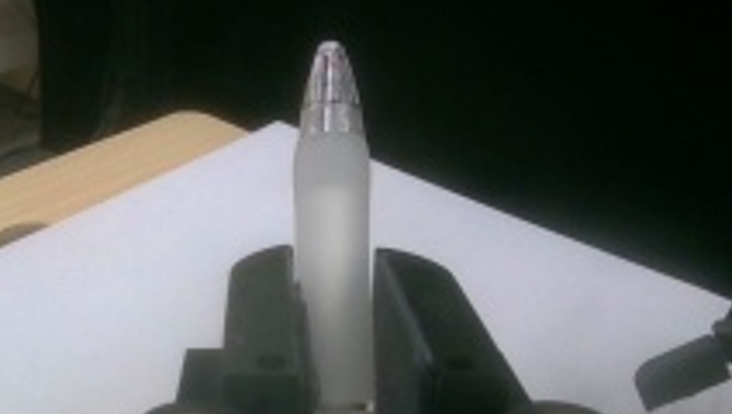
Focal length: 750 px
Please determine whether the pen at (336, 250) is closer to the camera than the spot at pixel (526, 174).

yes

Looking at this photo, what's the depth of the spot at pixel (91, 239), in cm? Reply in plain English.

In camera coordinates, the spot at pixel (91, 239) has a depth of 45.1 cm.

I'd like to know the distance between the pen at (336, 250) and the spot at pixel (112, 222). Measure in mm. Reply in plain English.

A straight line from the pen at (336, 250) to the spot at pixel (112, 222) would be 411 mm long.

